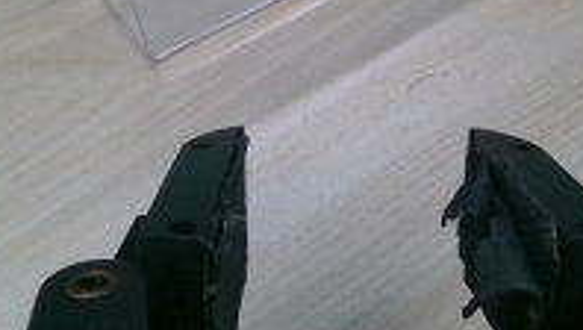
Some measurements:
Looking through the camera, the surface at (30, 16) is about 19.0 cm away.
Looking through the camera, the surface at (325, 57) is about 17.7 cm away.
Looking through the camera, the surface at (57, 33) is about 18.6 cm away.
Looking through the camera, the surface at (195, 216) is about 8.0 cm away.
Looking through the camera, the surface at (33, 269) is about 14.8 cm away.
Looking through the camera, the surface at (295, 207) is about 15.3 cm away.
